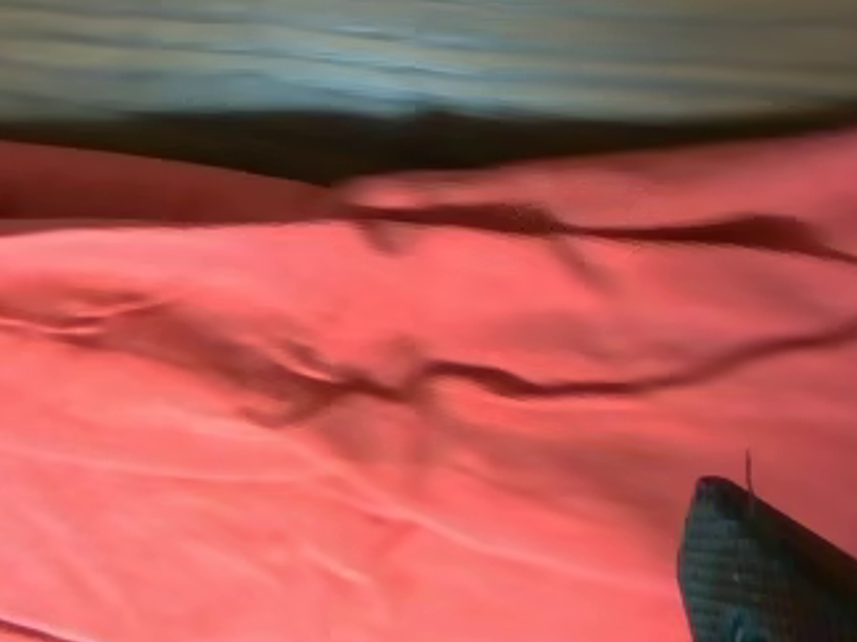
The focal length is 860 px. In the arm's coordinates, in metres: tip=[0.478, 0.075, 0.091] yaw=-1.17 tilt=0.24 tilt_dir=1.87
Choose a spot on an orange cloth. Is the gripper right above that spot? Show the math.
Orange cloth: at (326, 421)
Where the gripper would land: (423, 250)
Offset right in the picture ≈ -0.018 m
Offset up in the picture ≈ -0.040 m
Picture right, in the arm's axes = (cos(yaw), sin(yaw)) = (cos(-1.17), sin(-1.17)) = (0.390, -0.921)
Picture up, in the arm's axes = (-sin(yaw), cos(yaw)) = (0.921, 0.390)
Move = offset right · picture right + offset up · picture up = -0.018 · (0.390, -0.921) + (-0.040) · (0.921, 0.390) = (-0.044, 0.001) m
Target = tip + move = (0.478, 0.075) + (-0.044, 0.001) = (0.434, 0.076) m
Distance to move = √((-0.044)² + 0.001²) = 0.044 m
Lined up (within 0.02 m)? 0.044 ≥ 0.02, so no
